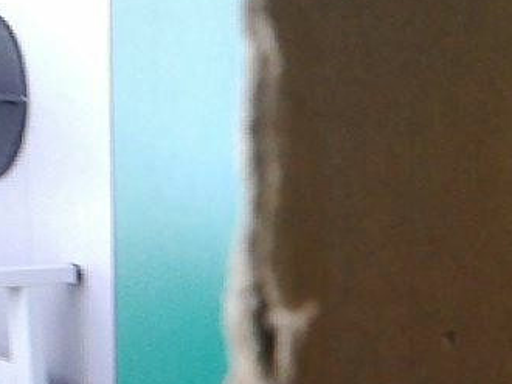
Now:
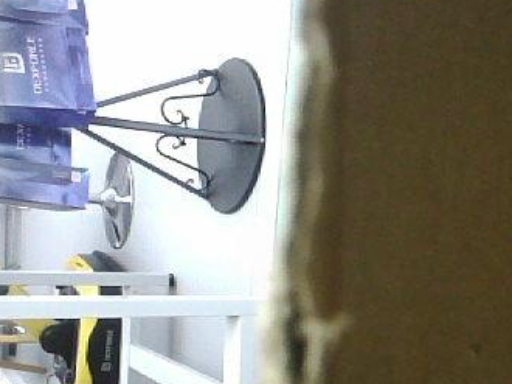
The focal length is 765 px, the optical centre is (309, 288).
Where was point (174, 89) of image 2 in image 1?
out of view
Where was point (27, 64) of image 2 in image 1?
out of view
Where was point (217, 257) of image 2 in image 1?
out of view
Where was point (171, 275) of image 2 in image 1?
out of view
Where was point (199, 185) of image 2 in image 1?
out of view
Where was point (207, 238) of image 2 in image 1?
out of view
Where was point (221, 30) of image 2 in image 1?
out of view
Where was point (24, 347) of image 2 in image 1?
out of view
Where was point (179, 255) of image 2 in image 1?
out of view
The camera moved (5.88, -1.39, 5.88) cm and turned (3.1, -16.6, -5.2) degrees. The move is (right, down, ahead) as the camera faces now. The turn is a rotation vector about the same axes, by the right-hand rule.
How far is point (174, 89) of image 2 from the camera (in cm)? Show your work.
In image 1: out of view, so can't triangulate
Estimated depth ≈ 354.7 cm
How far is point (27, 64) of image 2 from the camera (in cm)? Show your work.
In image 1: out of view, so can't triangulate
Estimated depth ≈ 275.1 cm
